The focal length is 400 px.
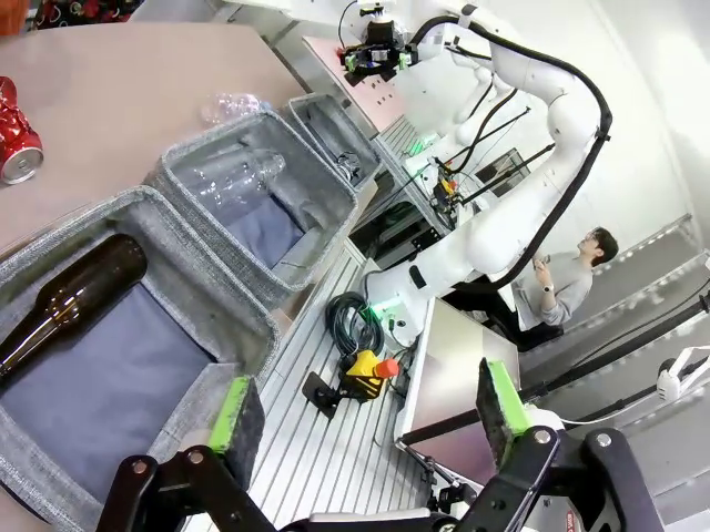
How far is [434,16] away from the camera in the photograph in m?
0.673

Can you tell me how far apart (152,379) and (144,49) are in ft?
1.833

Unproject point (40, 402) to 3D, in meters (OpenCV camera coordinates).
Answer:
(-0.261, 0.109, 0.248)

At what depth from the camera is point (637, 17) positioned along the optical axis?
198.3cm

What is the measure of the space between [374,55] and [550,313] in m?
2.077

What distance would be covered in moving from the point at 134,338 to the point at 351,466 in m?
0.500

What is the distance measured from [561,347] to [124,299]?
11.906 feet

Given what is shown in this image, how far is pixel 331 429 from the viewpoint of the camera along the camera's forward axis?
0.713 meters

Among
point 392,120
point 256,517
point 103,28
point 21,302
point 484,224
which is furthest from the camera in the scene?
point 392,120

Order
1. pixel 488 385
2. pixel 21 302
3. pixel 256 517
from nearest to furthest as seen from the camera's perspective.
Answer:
pixel 256 517 < pixel 488 385 < pixel 21 302

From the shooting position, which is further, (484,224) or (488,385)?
(484,224)

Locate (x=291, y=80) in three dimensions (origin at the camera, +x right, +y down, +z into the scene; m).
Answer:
(-0.171, -0.511, 0.983)

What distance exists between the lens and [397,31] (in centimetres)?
70.6

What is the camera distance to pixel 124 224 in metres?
0.375

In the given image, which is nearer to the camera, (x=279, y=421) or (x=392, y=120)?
(x=279, y=421)

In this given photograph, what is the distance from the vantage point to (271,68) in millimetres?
921

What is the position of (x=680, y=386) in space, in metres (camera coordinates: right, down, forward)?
(1.163, 0.409, 1.063)

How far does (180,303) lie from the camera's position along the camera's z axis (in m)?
0.411

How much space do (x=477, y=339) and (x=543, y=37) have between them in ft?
9.527

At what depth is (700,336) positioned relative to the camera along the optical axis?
95.99 inches

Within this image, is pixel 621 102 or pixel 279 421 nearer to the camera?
pixel 279 421

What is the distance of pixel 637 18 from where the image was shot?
1988mm

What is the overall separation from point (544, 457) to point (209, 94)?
74.9cm
